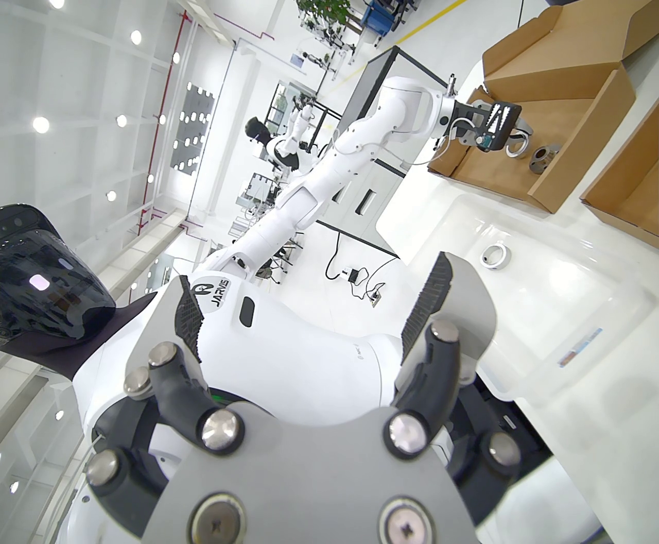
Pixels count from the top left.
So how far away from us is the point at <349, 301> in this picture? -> About 2.46 meters.
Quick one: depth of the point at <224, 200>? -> That's 6.07 meters.
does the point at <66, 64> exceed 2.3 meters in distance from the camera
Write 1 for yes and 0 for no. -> 1
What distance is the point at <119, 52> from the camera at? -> I'd say 3.91 meters.
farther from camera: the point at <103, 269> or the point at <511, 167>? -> That would be the point at <103, 269>.
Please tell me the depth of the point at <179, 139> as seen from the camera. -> About 5.65 meters from the camera.
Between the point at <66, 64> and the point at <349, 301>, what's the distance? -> I get 5.10 meters.
